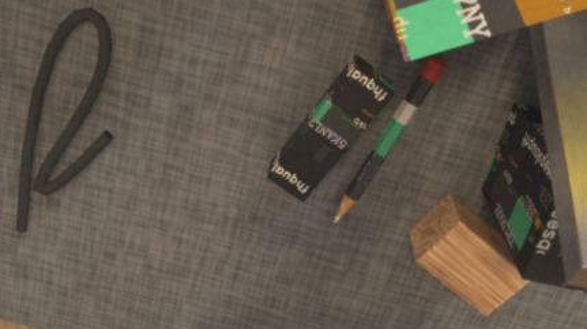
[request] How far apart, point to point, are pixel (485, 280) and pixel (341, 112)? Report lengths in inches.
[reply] approximately 4 inches
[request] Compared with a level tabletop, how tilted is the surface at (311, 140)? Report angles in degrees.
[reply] approximately 0°
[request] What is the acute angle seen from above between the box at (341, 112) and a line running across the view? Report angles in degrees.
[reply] approximately 54°
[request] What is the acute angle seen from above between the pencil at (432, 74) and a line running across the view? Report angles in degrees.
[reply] approximately 62°
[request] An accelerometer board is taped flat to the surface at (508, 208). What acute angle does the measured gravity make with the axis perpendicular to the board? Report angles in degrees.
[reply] approximately 90°
